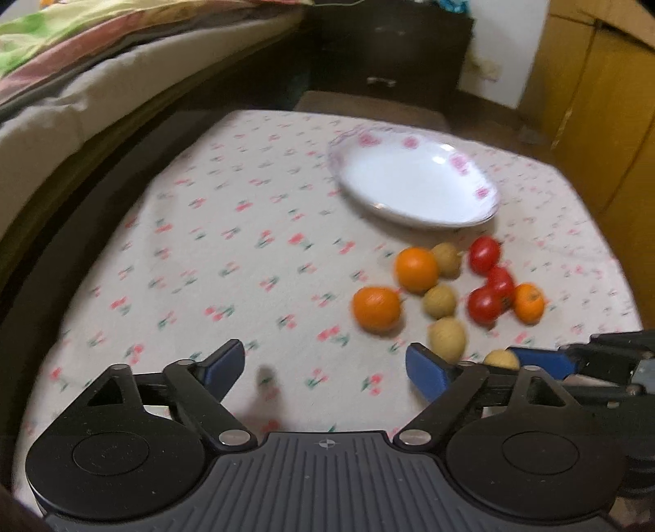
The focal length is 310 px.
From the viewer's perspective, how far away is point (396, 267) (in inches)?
8.87

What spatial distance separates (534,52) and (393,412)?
1661 mm

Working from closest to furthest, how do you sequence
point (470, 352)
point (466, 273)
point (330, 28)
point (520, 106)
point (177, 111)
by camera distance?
point (470, 352), point (466, 273), point (177, 111), point (330, 28), point (520, 106)

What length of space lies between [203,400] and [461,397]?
72mm

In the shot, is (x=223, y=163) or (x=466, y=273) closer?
(x=466, y=273)

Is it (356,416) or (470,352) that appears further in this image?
(470,352)

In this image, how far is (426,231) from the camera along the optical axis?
0.280 m

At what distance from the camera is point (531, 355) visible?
16.4cm

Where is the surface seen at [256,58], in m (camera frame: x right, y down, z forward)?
(-0.148, -0.459, 0.513)

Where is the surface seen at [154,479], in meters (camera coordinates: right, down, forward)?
(-0.033, 0.039, 0.042)

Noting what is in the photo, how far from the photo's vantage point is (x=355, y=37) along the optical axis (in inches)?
31.71

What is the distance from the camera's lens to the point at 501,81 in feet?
3.603

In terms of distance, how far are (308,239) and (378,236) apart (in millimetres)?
63

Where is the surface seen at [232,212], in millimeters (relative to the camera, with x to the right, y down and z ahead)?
(-88, -60, 269)

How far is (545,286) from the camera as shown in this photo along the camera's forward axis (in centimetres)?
25.4

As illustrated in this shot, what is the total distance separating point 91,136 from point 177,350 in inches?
8.13

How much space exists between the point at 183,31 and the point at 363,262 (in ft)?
1.286

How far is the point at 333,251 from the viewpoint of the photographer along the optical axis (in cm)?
25.3

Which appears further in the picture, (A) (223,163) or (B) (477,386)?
(A) (223,163)

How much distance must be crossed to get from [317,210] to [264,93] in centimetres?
51.2

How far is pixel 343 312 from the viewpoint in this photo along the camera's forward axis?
0.219 metres

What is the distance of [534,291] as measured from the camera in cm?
21.8

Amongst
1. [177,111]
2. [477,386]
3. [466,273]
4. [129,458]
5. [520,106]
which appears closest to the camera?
[129,458]
